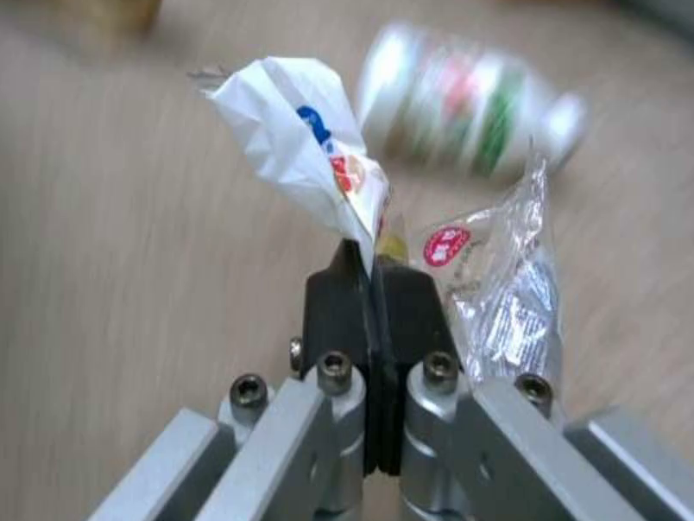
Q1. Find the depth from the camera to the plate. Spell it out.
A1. Not in the image.

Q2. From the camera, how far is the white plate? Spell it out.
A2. Not in the image.

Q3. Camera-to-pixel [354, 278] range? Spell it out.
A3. Five inches.

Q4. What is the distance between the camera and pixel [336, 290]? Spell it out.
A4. Five inches.

